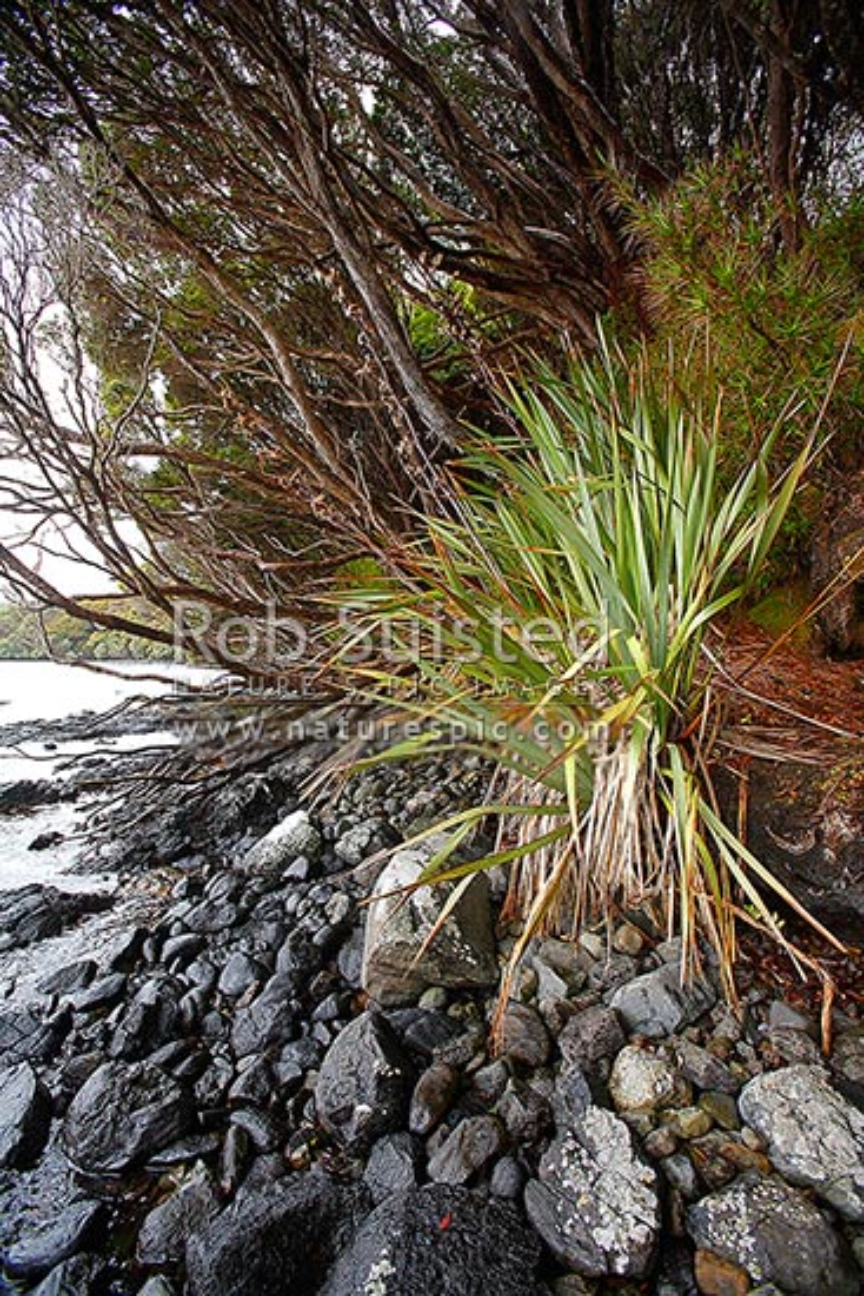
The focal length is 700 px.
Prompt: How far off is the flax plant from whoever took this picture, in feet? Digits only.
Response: 5.8

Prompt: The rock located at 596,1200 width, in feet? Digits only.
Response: 0.7

